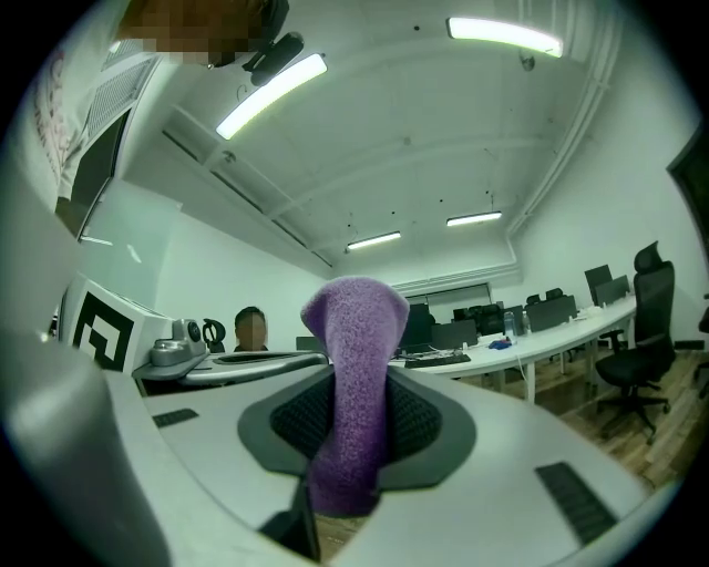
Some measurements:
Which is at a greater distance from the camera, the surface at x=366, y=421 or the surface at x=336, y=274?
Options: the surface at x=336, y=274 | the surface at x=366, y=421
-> the surface at x=336, y=274
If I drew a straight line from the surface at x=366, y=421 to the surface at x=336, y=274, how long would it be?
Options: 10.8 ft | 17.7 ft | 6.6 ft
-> 17.7 ft
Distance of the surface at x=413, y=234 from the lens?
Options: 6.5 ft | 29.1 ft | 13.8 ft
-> 13.8 ft
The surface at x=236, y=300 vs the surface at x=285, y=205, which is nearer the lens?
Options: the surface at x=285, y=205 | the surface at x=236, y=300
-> the surface at x=236, y=300
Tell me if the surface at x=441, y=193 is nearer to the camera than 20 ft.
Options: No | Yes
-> Yes
